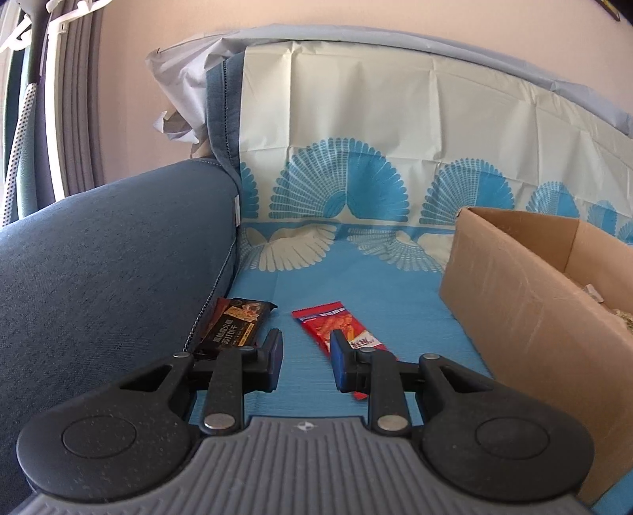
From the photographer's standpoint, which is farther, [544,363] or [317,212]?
[317,212]

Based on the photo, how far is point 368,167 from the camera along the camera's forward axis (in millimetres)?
537

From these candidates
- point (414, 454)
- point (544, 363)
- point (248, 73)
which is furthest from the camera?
point (248, 73)

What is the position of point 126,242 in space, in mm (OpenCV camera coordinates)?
(-131, -16, 183)

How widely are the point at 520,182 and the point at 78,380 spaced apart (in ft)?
2.670

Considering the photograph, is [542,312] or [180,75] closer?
[542,312]

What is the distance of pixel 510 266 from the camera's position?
0.230 m

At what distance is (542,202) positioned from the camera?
568 millimetres

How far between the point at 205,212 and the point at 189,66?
1.394 feet

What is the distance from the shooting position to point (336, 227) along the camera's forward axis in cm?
53.6

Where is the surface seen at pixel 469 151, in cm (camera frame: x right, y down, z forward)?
(35.2, -24.7, 53.6)

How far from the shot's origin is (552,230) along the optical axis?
344mm

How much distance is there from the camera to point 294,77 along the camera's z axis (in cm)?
49.3

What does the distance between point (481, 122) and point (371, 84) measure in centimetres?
26.8

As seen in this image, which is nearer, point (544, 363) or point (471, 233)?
point (544, 363)

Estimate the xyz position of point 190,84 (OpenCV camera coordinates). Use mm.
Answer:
(-251, -385, 508)

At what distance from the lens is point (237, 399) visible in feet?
0.228

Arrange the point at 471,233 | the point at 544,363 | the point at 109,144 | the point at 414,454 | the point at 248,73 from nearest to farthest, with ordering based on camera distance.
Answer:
the point at 414,454 < the point at 544,363 < the point at 471,233 < the point at 248,73 < the point at 109,144

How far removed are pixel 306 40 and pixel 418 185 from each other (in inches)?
15.32

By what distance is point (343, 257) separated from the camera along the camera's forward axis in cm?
48.6

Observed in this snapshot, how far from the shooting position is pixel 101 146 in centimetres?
67.0

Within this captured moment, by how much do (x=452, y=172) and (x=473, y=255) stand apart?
12.72 inches

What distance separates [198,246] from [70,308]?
18.7cm
